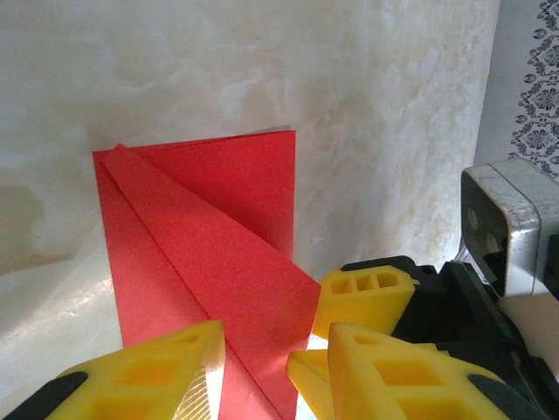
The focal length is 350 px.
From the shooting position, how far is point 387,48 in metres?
0.23

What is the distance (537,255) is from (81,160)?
0.481 ft

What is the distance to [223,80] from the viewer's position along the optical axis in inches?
5.04

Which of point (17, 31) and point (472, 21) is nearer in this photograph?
point (17, 31)

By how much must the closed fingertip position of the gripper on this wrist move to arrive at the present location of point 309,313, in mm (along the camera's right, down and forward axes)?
(17, 15, 74)

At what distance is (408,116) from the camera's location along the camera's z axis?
280 millimetres

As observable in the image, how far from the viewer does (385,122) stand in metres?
0.25

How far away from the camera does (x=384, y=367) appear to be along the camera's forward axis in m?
0.07

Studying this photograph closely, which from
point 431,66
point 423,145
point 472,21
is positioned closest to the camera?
point 431,66

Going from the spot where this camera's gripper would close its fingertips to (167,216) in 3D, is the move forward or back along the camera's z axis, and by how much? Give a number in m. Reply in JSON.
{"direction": "forward", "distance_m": 0.025}

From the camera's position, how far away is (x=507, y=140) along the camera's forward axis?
55.1 centimetres

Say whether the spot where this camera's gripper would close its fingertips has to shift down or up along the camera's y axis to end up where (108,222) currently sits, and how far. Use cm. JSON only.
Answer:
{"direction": "up", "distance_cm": 3.1}

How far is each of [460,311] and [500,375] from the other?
0.04 m

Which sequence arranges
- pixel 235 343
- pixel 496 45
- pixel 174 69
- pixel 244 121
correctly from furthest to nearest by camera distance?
1. pixel 496 45
2. pixel 235 343
3. pixel 244 121
4. pixel 174 69

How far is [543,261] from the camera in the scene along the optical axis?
0.12 meters

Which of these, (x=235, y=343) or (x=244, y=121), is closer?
(x=244, y=121)

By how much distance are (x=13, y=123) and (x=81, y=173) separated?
2.0cm

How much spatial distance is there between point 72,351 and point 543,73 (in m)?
0.65

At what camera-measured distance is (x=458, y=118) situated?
0.41 metres

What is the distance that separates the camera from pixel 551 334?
13.6cm

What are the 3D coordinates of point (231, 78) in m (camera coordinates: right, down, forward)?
(-0.016, -0.051, 0.131)

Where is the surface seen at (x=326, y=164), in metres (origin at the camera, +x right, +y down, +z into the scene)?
(0.030, -0.027, 0.197)

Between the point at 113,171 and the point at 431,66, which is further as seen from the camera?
the point at 431,66

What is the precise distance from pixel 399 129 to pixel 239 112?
0.580 feet

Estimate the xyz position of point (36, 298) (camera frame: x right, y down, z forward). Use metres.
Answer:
(-0.066, 0.024, 0.094)

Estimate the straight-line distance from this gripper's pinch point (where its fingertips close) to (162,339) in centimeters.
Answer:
3.1

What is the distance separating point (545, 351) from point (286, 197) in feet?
0.42
